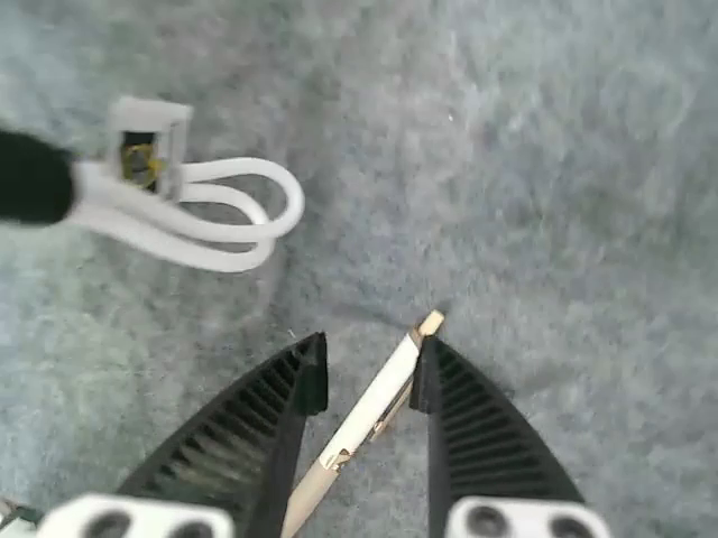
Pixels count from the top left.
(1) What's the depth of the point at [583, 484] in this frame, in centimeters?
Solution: about 19.6 cm
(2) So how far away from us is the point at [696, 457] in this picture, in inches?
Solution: about 7.4 in
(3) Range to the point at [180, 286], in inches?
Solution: about 8.4 in
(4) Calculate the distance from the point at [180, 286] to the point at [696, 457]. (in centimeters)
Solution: about 21.2 cm
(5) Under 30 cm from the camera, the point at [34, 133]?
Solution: yes
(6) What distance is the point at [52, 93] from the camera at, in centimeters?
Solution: about 21.2 cm
